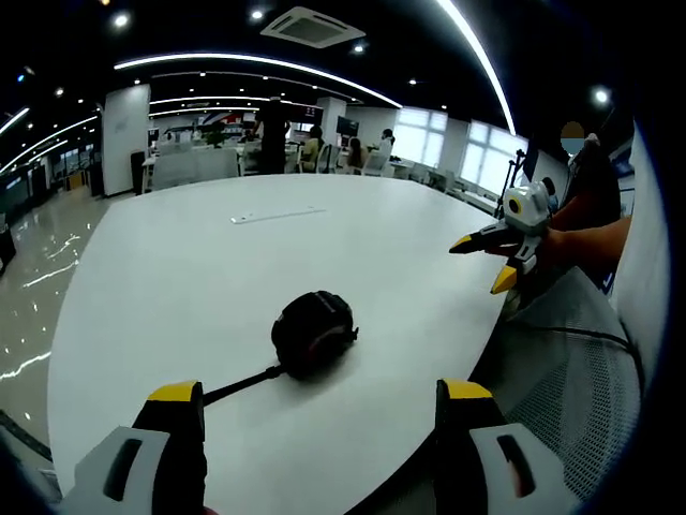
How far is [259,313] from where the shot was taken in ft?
0.992

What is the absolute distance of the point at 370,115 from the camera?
588.8 cm

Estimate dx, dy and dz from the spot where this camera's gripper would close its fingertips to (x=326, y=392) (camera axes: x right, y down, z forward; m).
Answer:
(-0.008, 0.071, 0.105)

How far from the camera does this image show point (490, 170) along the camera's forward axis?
4189 mm

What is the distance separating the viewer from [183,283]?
32.0 cm

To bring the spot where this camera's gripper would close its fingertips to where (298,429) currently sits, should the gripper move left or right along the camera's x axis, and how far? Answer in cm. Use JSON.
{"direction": "left", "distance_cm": 3.5}

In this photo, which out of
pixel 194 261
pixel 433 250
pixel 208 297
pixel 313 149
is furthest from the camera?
pixel 313 149

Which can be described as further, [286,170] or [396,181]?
[286,170]

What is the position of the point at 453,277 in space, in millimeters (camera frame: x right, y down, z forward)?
(288, 13, 475)

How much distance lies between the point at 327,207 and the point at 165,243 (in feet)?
1.665

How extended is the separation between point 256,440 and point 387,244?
508mm

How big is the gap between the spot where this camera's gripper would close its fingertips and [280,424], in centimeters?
12.3

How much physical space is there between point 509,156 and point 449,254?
19.313 ft

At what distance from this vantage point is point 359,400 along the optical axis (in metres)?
0.216

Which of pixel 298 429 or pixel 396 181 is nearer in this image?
pixel 298 429

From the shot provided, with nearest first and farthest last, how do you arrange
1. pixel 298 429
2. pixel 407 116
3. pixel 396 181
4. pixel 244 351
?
pixel 298 429
pixel 244 351
pixel 396 181
pixel 407 116

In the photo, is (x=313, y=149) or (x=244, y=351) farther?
(x=313, y=149)

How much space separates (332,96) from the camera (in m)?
5.303

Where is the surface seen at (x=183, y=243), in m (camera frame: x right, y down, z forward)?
(-0.325, -0.064, 0.423)

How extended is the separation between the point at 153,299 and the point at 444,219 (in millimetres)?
1046

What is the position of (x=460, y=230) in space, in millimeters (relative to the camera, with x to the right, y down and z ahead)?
(544, -175, 828)

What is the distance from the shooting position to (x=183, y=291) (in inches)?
12.08

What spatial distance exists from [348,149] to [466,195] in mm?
2496

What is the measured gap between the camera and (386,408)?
0.210 m

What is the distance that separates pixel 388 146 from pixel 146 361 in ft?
16.555

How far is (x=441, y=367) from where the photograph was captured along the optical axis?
26.2cm

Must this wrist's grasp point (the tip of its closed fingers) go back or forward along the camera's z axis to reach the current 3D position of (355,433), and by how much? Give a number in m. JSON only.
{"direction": "forward", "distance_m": 0.067}
